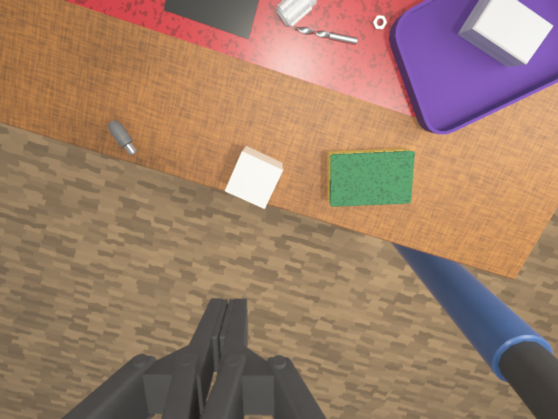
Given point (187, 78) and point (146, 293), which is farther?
point (146, 293)

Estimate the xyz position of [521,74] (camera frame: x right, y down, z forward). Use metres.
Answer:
(0.290, -0.161, 0.403)

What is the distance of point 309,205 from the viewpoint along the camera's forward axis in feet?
1.50

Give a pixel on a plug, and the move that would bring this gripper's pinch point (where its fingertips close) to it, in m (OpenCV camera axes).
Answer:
(122, 136), offset (-0.170, -0.136, 0.263)

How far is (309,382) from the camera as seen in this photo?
5.120ft

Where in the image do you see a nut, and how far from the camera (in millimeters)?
[383, 22], 386 millimeters

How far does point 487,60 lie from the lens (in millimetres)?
399

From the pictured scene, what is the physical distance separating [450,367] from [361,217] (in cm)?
144.6

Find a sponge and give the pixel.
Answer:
(370,177)

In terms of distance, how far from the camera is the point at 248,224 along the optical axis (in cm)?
132.7

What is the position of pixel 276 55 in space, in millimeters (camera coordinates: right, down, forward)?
(-3, -182, 400)

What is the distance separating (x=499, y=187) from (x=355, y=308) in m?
1.09

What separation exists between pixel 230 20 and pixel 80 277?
4.466 ft

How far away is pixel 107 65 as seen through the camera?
40.5 centimetres

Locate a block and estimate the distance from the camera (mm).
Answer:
[255, 177], 394 mm

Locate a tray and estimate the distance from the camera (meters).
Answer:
(463,67), 0.401 meters

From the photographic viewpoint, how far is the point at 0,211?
1.31m

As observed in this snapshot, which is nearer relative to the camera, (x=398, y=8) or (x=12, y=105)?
(x=398, y=8)

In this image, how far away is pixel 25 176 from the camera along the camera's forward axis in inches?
50.01

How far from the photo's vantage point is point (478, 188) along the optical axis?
45.0 cm

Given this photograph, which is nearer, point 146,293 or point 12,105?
point 12,105

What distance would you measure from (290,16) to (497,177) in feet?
1.09
